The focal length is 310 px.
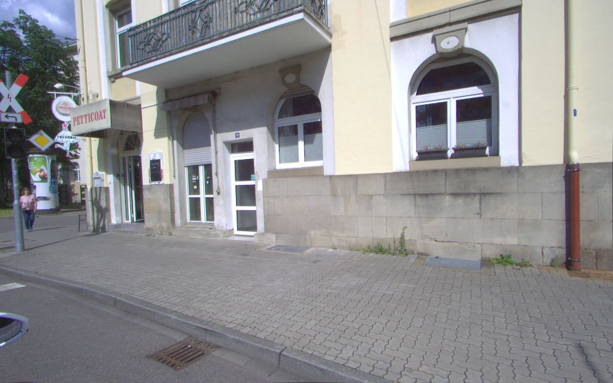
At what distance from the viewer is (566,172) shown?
474 cm

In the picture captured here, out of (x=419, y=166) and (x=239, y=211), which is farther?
(x=239, y=211)

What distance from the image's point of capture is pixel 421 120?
6413mm

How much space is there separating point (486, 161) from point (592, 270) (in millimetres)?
2128

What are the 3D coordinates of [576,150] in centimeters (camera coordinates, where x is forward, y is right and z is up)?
(466, 401, 67)

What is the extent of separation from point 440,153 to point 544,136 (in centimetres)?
153

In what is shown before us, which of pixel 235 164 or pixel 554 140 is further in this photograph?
pixel 235 164

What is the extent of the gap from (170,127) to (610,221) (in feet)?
32.1

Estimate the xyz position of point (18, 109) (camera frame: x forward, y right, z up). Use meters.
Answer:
(8.08, -7.44, 2.17)

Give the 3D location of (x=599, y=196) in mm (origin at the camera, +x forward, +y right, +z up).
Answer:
(4569, 4257, 7)

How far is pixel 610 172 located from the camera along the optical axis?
450cm

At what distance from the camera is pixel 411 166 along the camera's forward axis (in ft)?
19.5

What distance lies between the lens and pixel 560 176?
15.6 feet

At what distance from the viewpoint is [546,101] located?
487 centimetres

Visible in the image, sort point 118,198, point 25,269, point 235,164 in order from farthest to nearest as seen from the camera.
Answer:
point 118,198 > point 235,164 > point 25,269

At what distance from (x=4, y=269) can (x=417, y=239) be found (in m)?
8.45

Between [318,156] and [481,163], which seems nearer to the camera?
[481,163]

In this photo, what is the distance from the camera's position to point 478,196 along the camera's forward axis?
5.32 meters

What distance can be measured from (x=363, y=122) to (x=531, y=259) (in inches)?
145

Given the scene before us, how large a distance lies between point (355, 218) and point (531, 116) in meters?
3.36

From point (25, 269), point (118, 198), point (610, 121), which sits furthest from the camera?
point (118, 198)

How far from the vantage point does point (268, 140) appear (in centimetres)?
759

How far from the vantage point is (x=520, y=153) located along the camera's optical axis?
5.16 m
